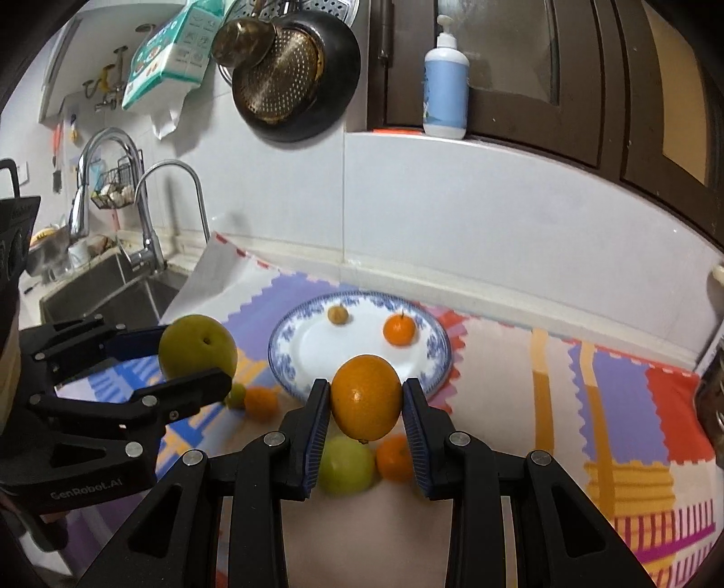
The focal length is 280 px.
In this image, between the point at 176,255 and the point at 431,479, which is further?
the point at 176,255

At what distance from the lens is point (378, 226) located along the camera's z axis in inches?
15.39

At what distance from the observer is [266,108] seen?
0.303 meters

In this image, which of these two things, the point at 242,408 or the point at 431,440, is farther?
the point at 242,408

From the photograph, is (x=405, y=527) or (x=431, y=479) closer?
(x=431, y=479)

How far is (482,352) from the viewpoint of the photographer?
0.337 metres

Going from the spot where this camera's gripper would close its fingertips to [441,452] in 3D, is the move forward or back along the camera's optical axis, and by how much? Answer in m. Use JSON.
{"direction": "back", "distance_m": 0.058}

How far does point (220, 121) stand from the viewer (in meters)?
0.378

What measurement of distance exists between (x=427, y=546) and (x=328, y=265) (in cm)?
40.1

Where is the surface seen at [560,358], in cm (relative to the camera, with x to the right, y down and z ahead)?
(27.4, 6.7, 32.1)

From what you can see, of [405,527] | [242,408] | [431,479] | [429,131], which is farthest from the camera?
[429,131]

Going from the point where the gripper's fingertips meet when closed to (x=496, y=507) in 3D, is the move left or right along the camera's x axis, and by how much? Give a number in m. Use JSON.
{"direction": "right", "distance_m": 0.028}

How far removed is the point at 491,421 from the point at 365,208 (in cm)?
32.0

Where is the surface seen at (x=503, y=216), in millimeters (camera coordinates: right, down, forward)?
(175, -121, 311)

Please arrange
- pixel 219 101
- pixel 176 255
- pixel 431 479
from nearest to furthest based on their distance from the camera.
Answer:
pixel 431 479 → pixel 219 101 → pixel 176 255

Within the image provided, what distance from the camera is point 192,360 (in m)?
0.122

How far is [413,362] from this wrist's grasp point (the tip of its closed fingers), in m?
0.195

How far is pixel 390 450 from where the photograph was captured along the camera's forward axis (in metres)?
0.197

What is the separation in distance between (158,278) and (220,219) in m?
0.223

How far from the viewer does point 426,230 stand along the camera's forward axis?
36.5cm

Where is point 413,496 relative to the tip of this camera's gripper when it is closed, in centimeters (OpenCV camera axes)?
(3.8, 11.6, 6.1)

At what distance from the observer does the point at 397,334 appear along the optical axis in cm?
32.8

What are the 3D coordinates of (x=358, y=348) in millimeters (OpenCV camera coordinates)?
(-10, 46, 338)

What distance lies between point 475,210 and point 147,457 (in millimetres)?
381

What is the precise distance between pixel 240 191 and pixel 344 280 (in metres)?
0.266

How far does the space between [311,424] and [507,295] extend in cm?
35.6

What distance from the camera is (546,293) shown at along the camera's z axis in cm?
33.5
